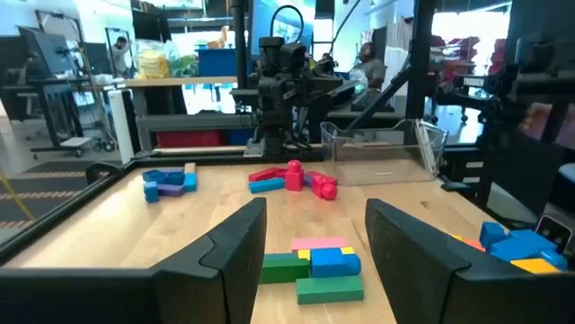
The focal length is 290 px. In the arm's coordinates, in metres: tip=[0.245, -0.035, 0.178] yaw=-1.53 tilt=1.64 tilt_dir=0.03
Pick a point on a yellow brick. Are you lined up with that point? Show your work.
Yellow brick: at (302, 252)
Where the gripper would land, going straight down: below the picture
Gap right in the picture ≈ 0.002 m
Gap up in the picture ≈ 0.234 m
Picture right, in the arm's axes = (cos(yaw), sin(yaw)) = (cos(-1.53), sin(-1.53)) = (0.041, -0.999)
Picture up, in the arm's axes = (-sin(yaw), cos(yaw)) = (0.999, 0.041)
Move = gap right * picture right + gap up * picture up = 0.002 * (0.041, -0.999) + 0.234 * (0.999, 0.041) = (0.234, 0.008) m
New position = tip + move = (0.245, -0.035) + (0.234, 0.008) = (0.479, -0.027) m
Distance to move = sqrt(0.234^2 + 0.008^2) = 0.234 m
Lined up (within 0.02 m)? 0.234 >= 0.02, so no
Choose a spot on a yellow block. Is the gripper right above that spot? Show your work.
Yellow block: at (535, 265)
Where the gripper would land, going straight down: below the picture
Gap right in the picture ≈ 0.261 m
Gap up in the picture ≈ 0.178 m
Picture right, in the arm's axes = (cos(yaw), sin(yaw)) = (cos(-1.53), sin(-1.53)) = (0.041, -0.999)
Picture up, in the arm's axes = (-sin(yaw), cos(yaw)) = (0.999, 0.041)
Move = gap right * picture right + gap up * picture up = 0.261 * (0.041, -0.999) + 0.178 * (0.999, 0.041) = (0.189, -0.253) m
New position = tip + move = (0.245, -0.035) + (0.189, -0.253) = (0.434, -0.288) m
Distance to move = sqrt(0.189^2 + (-0.253)^2) = 0.316 m
Lined up (within 0.02 m)? 0.316 >= 0.02, so no
